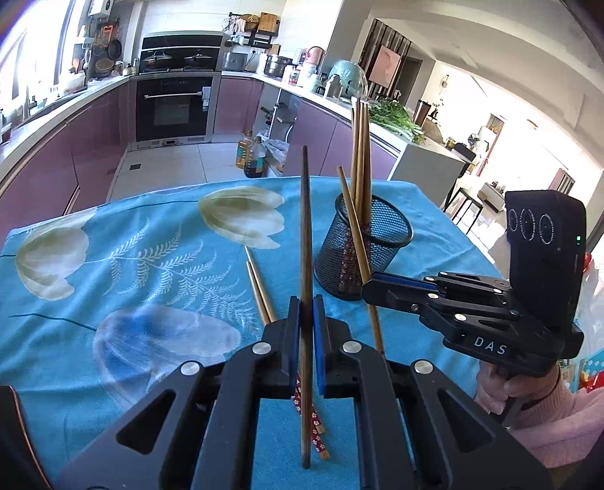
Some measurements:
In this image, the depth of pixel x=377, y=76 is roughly 285 cm.
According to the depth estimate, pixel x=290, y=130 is 160 cm from the camera.
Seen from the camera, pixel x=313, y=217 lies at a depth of 36 cm.
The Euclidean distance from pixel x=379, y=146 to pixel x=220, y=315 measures 85 cm.
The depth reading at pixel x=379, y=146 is 82 cm.
